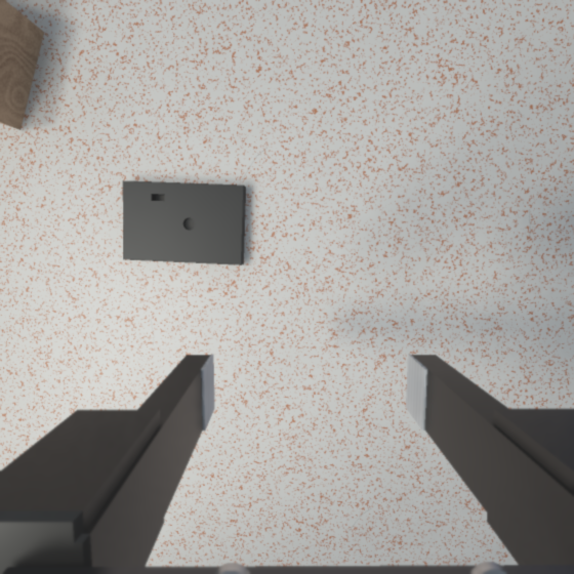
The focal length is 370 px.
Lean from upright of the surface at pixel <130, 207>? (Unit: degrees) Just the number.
90

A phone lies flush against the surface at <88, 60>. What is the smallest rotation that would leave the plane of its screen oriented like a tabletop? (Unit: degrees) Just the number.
0

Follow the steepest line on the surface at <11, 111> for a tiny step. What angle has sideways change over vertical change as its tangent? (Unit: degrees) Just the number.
0

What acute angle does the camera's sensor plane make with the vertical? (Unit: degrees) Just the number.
83

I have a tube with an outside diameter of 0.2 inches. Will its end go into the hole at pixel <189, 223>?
yes

